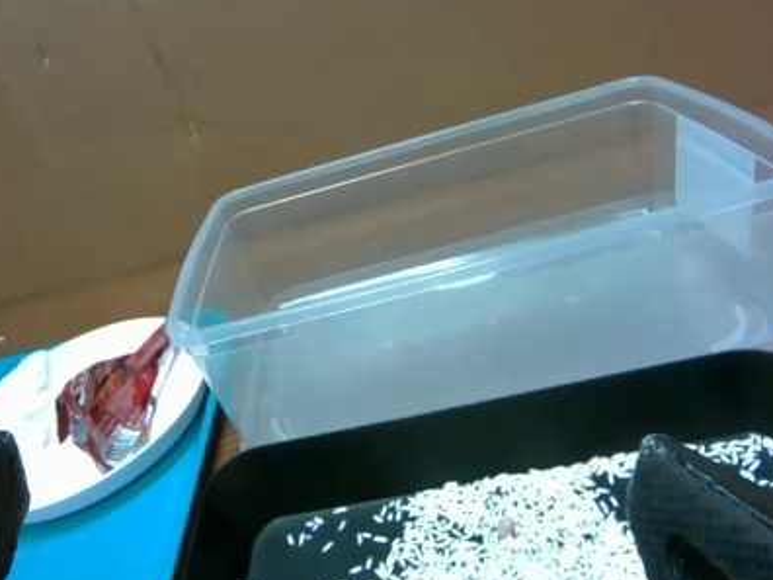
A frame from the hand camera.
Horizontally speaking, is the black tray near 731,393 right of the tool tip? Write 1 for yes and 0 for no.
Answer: 1
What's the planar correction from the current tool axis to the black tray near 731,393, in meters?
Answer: Right: 0.179 meters, then down: 0.108 meters.
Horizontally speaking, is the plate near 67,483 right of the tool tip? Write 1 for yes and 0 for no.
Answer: 0
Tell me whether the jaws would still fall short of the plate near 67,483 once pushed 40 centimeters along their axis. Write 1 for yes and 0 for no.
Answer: 0
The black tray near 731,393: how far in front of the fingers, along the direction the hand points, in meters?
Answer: Approx. 0.154 meters.
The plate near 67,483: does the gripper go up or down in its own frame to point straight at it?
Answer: Down.
